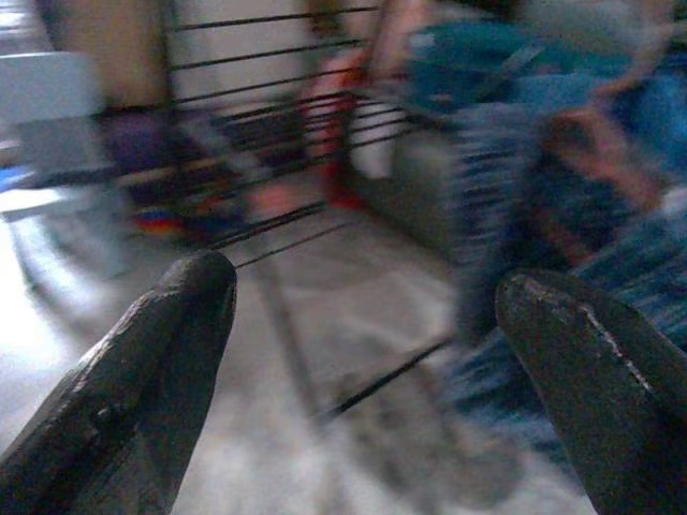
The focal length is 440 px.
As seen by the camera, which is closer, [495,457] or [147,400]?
[147,400]

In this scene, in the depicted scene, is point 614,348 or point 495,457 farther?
point 495,457

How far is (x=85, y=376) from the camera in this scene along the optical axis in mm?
61

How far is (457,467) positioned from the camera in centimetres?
85.9

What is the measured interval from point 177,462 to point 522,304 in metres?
0.072

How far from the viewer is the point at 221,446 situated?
2.932 ft

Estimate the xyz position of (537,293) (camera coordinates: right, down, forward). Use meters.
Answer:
(0.038, 0.007, 0.086)

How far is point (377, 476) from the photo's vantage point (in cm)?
84.2

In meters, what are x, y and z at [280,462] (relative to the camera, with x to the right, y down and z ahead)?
(-0.132, 0.411, 0.865)

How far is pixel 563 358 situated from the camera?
0.079 metres

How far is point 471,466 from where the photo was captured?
0.862m

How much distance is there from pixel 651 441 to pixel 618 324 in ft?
0.058

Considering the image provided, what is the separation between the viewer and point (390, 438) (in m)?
0.899

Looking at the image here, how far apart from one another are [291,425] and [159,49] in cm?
78.7

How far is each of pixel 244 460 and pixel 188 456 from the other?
892 mm

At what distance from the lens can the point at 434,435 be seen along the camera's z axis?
905 mm

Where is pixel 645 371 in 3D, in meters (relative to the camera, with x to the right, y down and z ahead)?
(0.043, 0.017, 0.063)

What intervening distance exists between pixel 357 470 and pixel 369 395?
0.167m

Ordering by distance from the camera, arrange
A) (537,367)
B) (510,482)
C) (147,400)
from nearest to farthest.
(147,400) < (537,367) < (510,482)

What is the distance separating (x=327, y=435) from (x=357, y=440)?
0.064m

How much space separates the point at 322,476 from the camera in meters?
0.842

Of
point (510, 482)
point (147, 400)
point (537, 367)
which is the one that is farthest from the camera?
point (510, 482)
